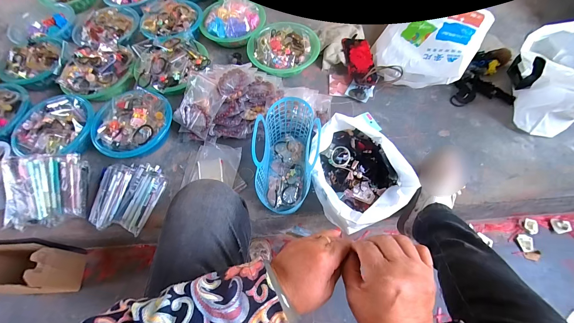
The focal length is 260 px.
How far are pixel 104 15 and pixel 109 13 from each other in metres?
0.021

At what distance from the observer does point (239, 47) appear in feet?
3.170

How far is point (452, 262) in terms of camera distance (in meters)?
0.455

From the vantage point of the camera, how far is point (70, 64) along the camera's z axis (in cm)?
81.5

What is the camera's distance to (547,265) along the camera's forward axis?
0.773 metres

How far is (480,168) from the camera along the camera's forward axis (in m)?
0.717

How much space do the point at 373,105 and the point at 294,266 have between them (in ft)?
2.252

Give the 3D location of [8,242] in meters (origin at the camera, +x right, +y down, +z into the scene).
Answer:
(-0.775, 0.225, 0.724)

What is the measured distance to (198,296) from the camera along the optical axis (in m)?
0.267

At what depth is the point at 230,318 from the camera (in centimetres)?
25.3

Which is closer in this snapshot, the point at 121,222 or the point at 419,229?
the point at 419,229

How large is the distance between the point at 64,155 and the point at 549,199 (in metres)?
1.328

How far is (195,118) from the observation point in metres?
0.740

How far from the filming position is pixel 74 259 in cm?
80.3

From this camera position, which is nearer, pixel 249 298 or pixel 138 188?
pixel 249 298

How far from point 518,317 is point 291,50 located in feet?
2.733

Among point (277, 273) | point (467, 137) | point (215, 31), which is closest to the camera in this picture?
point (277, 273)

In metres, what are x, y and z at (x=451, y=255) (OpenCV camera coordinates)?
(0.297, 0.169, 0.470)

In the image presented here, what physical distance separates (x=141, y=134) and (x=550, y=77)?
1.096 meters

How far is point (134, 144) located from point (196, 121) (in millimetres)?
179

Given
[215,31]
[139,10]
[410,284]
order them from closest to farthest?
[410,284] < [215,31] < [139,10]

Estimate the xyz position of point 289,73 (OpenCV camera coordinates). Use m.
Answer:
(0.008, -0.293, 0.873)
